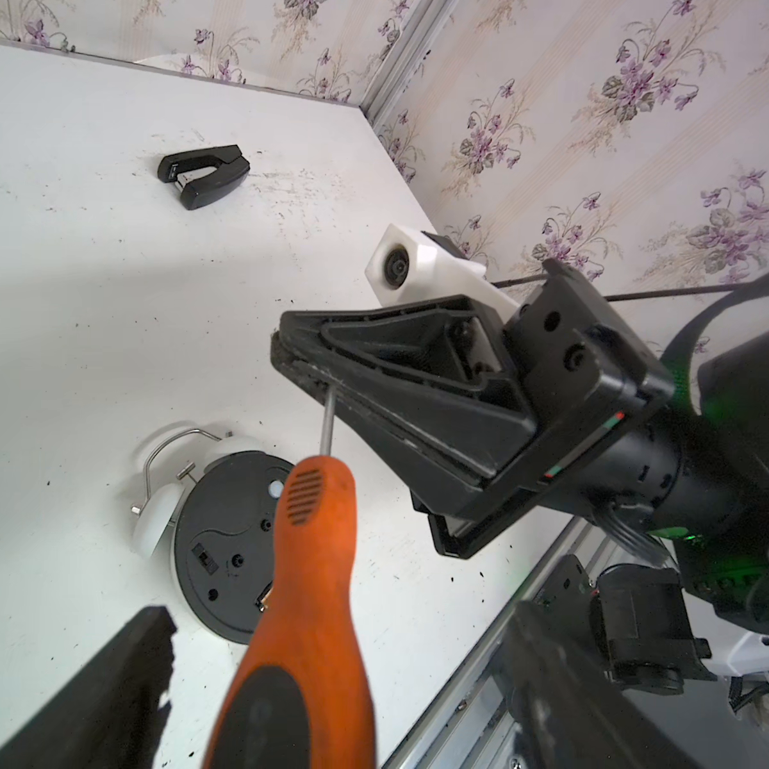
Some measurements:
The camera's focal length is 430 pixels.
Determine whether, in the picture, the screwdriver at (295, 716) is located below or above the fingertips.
Below.
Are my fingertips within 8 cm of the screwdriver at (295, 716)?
Yes.
